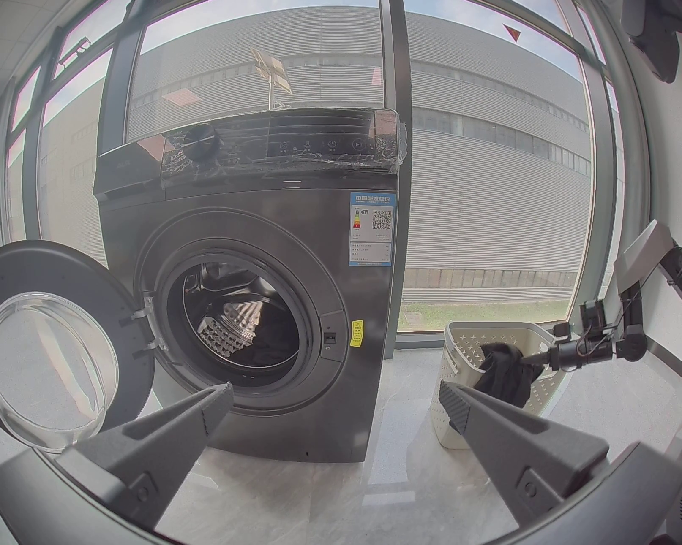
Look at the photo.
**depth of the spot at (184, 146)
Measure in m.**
0.267 m

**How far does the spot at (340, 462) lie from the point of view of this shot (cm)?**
50.7 cm

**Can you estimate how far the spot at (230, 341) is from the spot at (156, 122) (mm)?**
1242 mm

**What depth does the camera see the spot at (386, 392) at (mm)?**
802 mm

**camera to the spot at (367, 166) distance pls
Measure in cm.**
28.7 cm

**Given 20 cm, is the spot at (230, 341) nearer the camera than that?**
no

